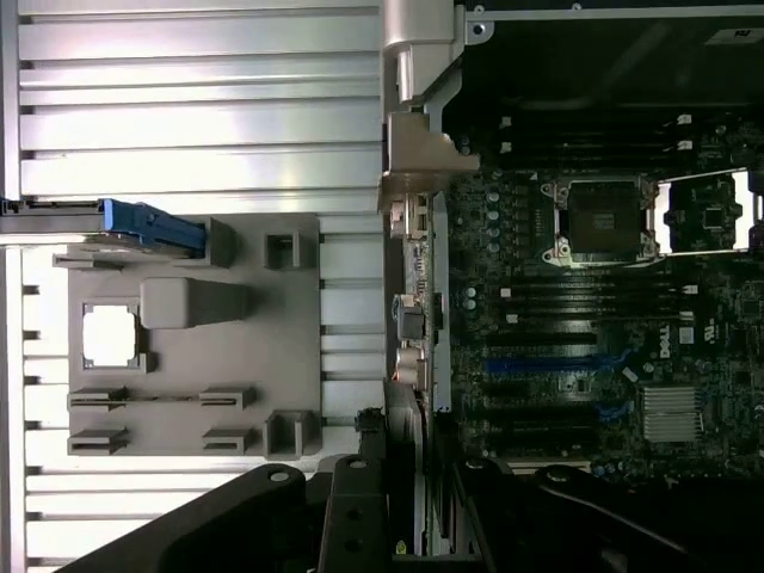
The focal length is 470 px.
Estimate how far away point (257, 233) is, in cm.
40.4
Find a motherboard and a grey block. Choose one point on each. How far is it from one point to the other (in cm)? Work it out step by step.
Motherboard: at (605, 262), depth ~ 38.3 cm
Grey block: at (173, 301), depth ~ 26.2 cm
Gap in the image plane ~ 30.1 cm
Depth gap = 38.3 - 26.2 = 12.1 cm
Straight-line distance = sqrt(gap in the image plane**2 + depth gap**2) = sqrt(30.1**2 + 12.1**2) = 32.4 cm
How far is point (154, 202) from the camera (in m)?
0.412
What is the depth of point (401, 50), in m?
0.245
